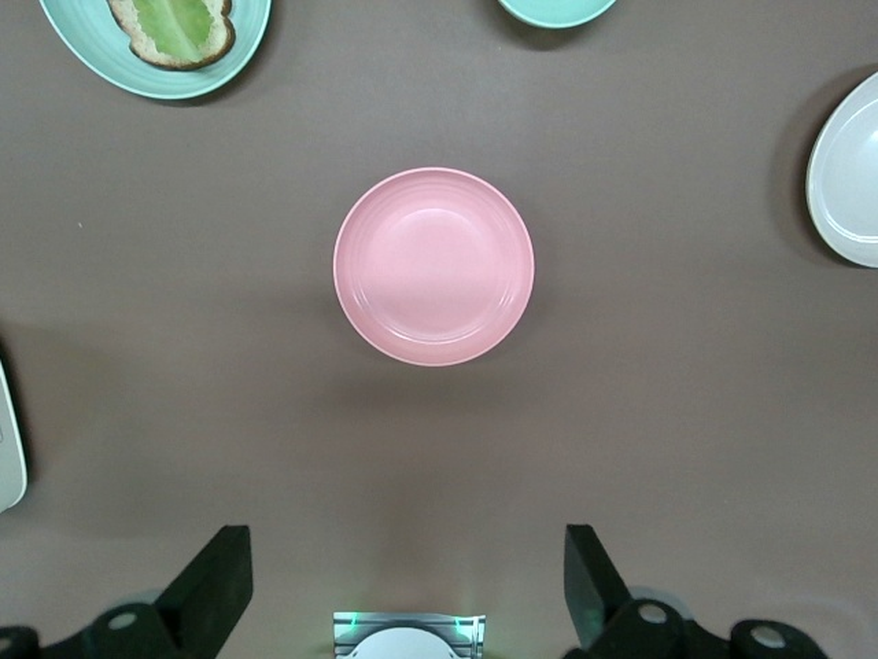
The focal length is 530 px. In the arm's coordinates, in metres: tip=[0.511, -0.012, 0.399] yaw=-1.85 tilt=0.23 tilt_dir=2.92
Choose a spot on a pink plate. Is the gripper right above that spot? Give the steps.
Pink plate: pixel (434, 253)
Going straight down, the gripper lands at: (426, 272)
Error right in the image ≈ 0.009 m
Error up in the image ≈ 0.019 m
Image right, in the arm's axes = (cos(yaw), sin(yaw)) = (cos(-1.85), sin(-1.85)) = (-0.276, -0.961)
Image up, in the arm's axes = (-sin(yaw), cos(yaw)) = (0.961, -0.276)
Move = error right × image right + error up × image up = 0.009 × (-0.276, -0.961) + 0.019 × (0.961, -0.276) = (0.016, -0.014) m
New position = tip + move = (0.511, -0.012) + (0.016, -0.014) = (0.527, -0.026) m
Length of the move = √(0.016² + (-0.014)²) = 0.021 m
Lined up (within 0.02 m)? 0.021 ≥ 0.02, so no
